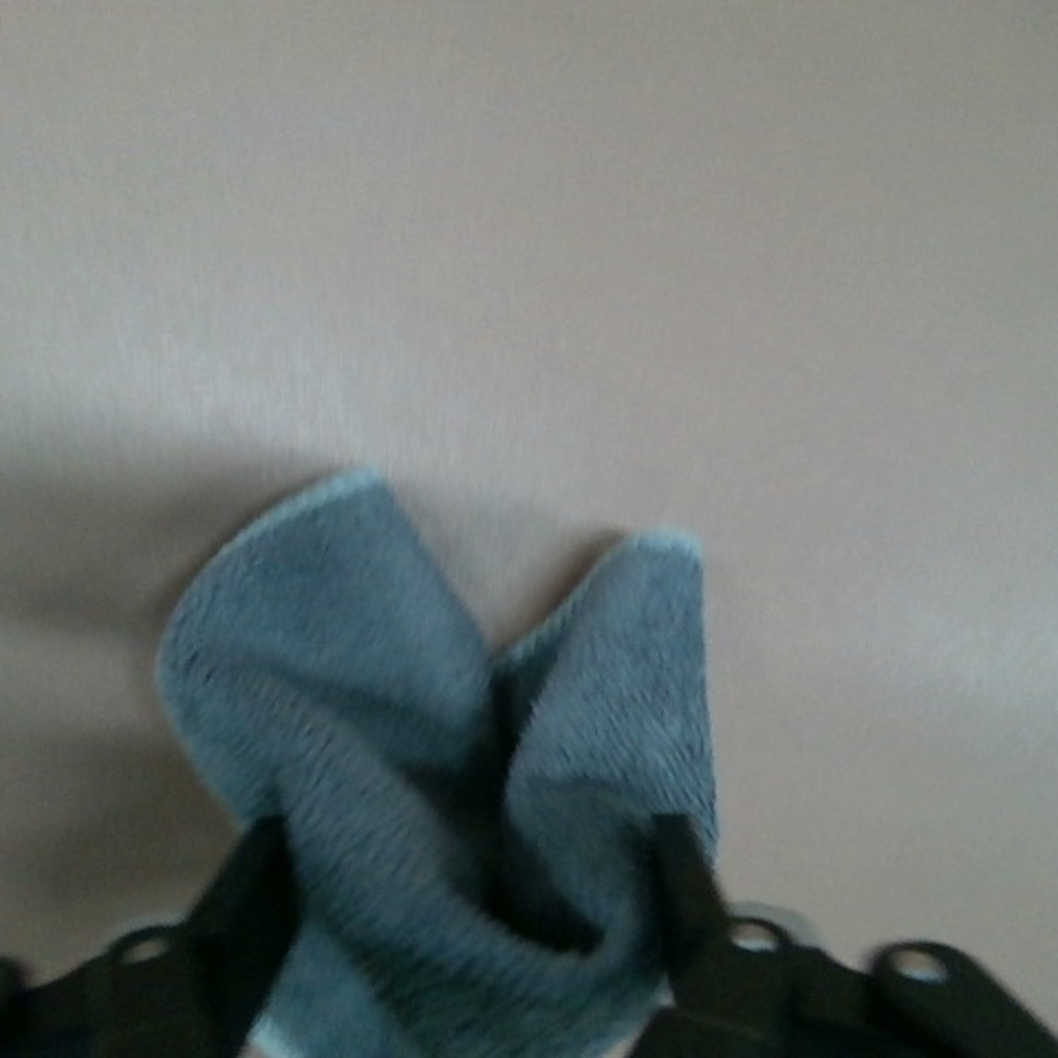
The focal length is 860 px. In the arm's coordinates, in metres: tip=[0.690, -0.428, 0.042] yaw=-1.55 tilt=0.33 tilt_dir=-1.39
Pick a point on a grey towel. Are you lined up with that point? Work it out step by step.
Grey towel: pixel (466, 794)
Going straight down, the gripper lands at: (476, 842)
Error right in the image ≈ 0.001 m
Error up in the image ≈ 0.005 m
Image right, in the arm's axes = (cos(yaw), sin(yaw)) = (cos(-1.55), sin(-1.55)) = (0.021, -1.000)
Image up, in the arm's axes = (-sin(yaw), cos(yaw)) = (1.000, 0.021)
Move = error right * image right + error up * image up = 0.001 * (0.021, -1.000) + 0.005 * (1.000, 0.021) = (0.005, -0.001) m
New position = tip + move = (0.690, -0.428) + (0.005, -0.001) = (0.695, -0.429) m
Length of the move = sqrt(0.005^2 + (-0.001)^2) = 0.005 m
Lined up (within 0.02 m)? 0.005 < 0.02, so yes
